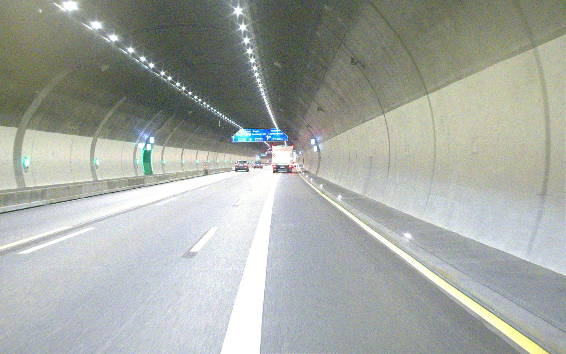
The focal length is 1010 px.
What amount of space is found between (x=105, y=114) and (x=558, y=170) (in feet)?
181

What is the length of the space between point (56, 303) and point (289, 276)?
11.7ft

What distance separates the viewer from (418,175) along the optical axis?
92.2 ft

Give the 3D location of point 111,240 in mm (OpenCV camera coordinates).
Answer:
(-3158, 1239, 18786)

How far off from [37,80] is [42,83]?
3.45 ft

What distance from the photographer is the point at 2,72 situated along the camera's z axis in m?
41.2

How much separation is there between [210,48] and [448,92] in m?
39.9

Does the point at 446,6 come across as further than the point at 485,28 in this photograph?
Yes

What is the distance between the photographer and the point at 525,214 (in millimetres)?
15303

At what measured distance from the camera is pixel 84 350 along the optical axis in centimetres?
820

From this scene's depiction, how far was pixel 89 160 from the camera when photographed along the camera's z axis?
2612 inches

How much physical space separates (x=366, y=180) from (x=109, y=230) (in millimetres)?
25279

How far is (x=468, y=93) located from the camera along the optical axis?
19.9 m

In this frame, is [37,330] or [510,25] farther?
[510,25]

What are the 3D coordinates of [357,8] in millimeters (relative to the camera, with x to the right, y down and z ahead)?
(2020, -4348, 26800)

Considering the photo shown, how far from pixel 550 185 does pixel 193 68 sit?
58.5 meters

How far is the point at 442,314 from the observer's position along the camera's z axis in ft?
33.1

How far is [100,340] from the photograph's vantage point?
8.64 meters

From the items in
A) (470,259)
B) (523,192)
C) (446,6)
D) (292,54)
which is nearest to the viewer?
(470,259)

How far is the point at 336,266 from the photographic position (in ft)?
48.2

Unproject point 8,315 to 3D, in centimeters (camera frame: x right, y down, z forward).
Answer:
(-269, 139, 995)

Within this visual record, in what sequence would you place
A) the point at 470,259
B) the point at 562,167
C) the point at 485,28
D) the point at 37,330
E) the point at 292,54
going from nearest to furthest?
1. the point at 37,330
2. the point at 562,167
3. the point at 470,259
4. the point at 485,28
5. the point at 292,54

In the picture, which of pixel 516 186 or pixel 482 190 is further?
pixel 482 190
